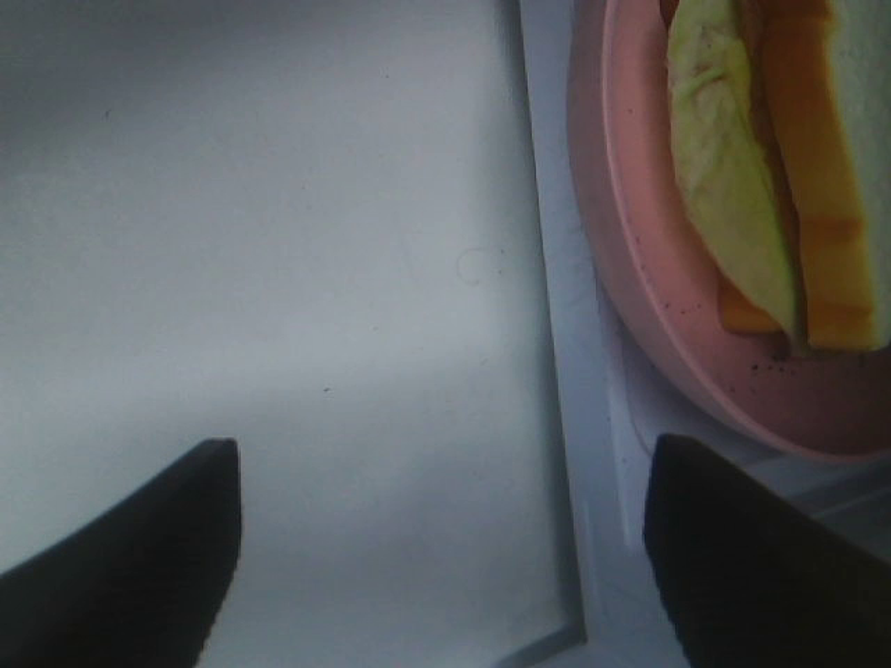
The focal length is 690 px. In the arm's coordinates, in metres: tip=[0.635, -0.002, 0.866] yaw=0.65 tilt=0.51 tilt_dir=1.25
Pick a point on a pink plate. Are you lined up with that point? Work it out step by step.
Pink plate: pixel (824, 409)
Spot straight below the gripper: (285, 374)
Gap right in the image ~ 0.158 m
Gap up in the image ~ -0.011 m
Image right, in the arm's axes = (cos(yaw), sin(yaw)) = (cos(0.65), sin(0.65)) = (0.796, 0.605)
Image up, in the arm's axes = (-sin(yaw), cos(yaw)) = (-0.605, 0.796)
Move = gap right * image right + gap up * image up = 0.158 * (0.796, 0.605) + (-0.011) * (-0.605, 0.796) = (0.132, 0.087) m
Target = tip + move = (0.635, -0.002) + (0.132, 0.087) = (0.767, 0.085) m
Length of the move = sqrt(0.132**2 + 0.087**2) = 0.158 m
Lined up (within 0.02 m)? 0.158 >= 0.02, so no
